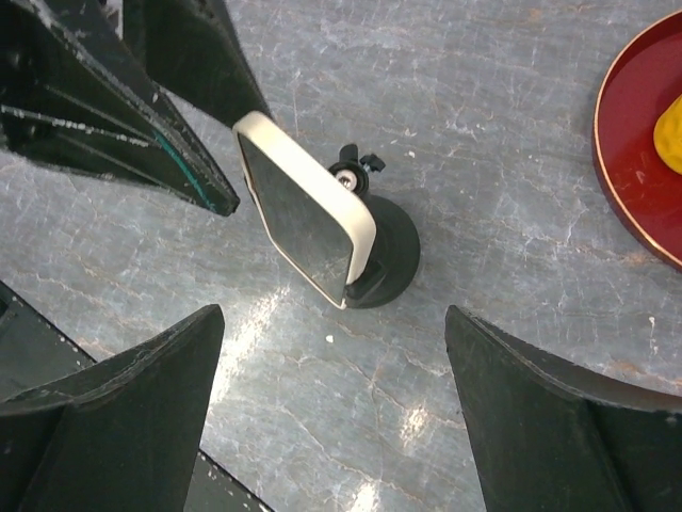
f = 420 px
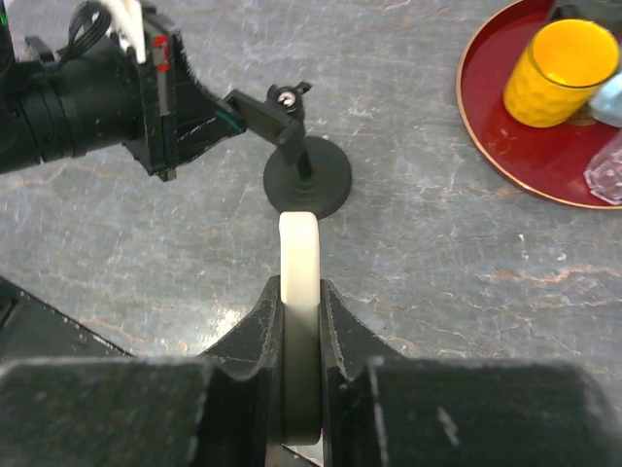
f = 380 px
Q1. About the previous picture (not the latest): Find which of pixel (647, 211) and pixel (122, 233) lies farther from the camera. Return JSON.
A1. {"value": "pixel (122, 233)"}

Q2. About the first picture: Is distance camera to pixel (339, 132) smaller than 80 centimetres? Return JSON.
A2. {"value": true}

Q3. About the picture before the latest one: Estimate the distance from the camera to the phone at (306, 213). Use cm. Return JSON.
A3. {"value_cm": 17.3}

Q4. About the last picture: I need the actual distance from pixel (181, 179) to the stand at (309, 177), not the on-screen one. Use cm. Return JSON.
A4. {"value_cm": 17.7}

